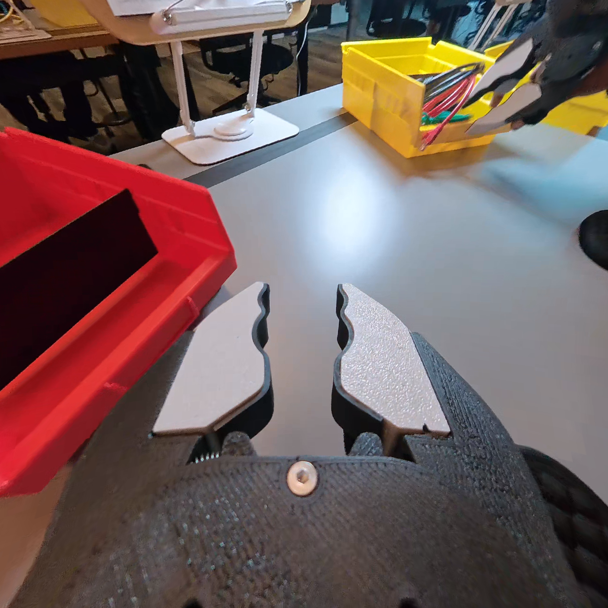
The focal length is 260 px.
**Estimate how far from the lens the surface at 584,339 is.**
~0.243 m

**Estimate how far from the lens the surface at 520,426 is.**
~0.198 m

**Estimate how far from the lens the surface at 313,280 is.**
~0.283 m

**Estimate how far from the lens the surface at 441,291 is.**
~0.276 m

